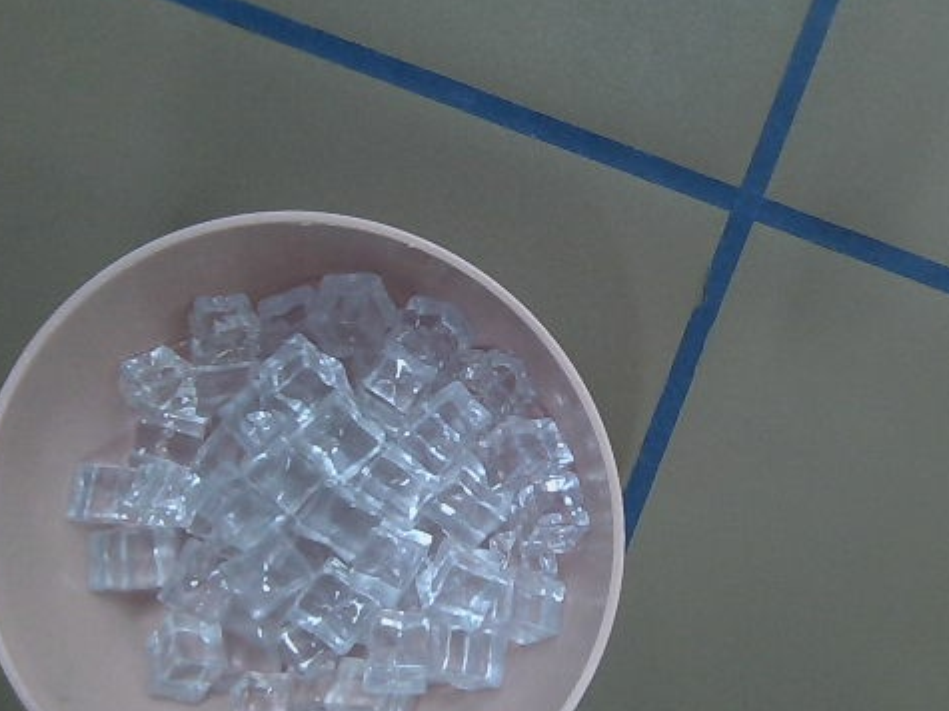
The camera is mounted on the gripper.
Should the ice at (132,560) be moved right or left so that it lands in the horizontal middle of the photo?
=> Right
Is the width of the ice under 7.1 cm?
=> Yes
